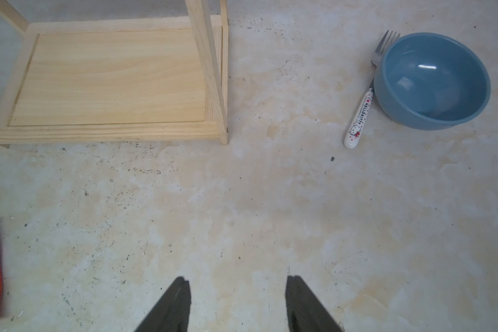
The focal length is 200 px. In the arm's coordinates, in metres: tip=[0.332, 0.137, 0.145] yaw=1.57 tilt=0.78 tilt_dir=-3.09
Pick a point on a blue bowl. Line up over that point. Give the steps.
Blue bowl: pixel (432, 88)
Spot straight below the gripper: (246, 255)
Error right in the image ≈ 0.244 m
Error up in the image ≈ 0.191 m
Image right, in the arm's axes = (cos(yaw), sin(yaw)) = (cos(1.57), sin(1.57)) = (0.001, 1.000)
Image up, in the arm's axes = (-sin(yaw), cos(yaw)) = (-1.000, 0.001)
Move = error right × image right + error up × image up = 0.244 × (0.001, 1.000) + 0.191 × (-1.000, 0.001) = (-0.191, 0.244) m
New position = tip + move = (0.332, 0.137) + (-0.191, 0.244) = (0.141, 0.381) m
Length of the move = √((-0.191)² + 0.244²) = 0.310 m
Already lined up (within 0.02 m)? 0.310 ≥ 0.02, so no
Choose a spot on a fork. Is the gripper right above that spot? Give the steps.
Fork: pixel (353, 135)
Spot straight below the gripper: (246, 255)
Error right in the image ≈ 0.133 m
Error up in the image ≈ 0.130 m
Image right, in the arm's axes = (cos(yaw), sin(yaw)) = (cos(1.57), sin(1.57)) = (0.001, 1.000)
Image up, in the arm's axes = (-sin(yaw), cos(yaw)) = (-1.000, 0.001)
Move = error right × image right + error up × image up = 0.133 × (0.001, 1.000) + 0.130 × (-1.000, 0.001) = (-0.130, 0.133) m
New position = tip + move = (0.332, 0.137) + (-0.130, 0.133) = (0.202, 0.270) m
Length of the move = √((-0.130)² + 0.133²) = 0.186 m
Lined up (within 0.02 m)? 0.186 ≥ 0.02, so no
